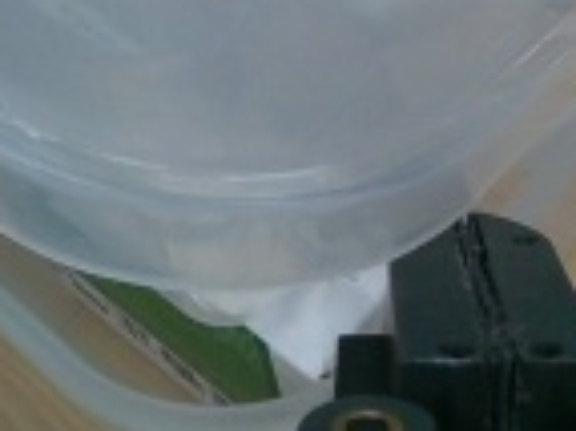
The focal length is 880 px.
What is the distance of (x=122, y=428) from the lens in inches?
8.51

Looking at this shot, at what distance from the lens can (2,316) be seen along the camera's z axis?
23.5 centimetres

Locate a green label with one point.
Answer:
[187, 332]

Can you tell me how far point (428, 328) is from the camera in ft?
0.284

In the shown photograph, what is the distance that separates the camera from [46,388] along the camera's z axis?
22.9 centimetres
